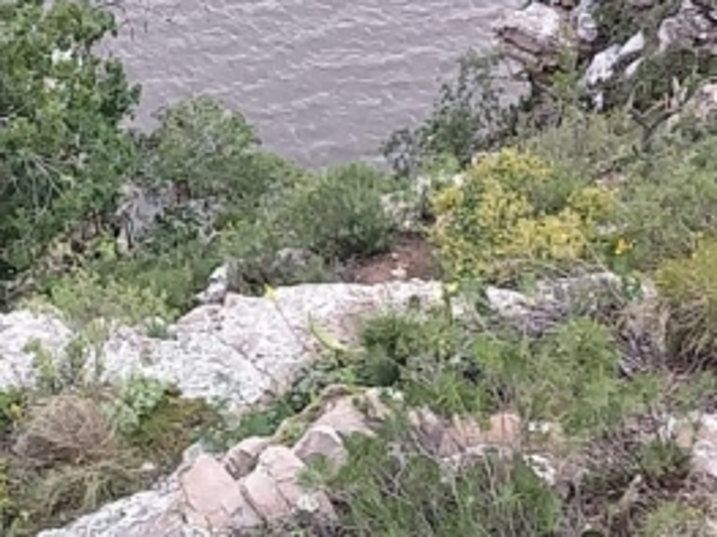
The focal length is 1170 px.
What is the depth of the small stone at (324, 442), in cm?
468.8
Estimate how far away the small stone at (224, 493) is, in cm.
453.1
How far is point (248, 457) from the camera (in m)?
4.984
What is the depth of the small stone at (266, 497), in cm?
446.9
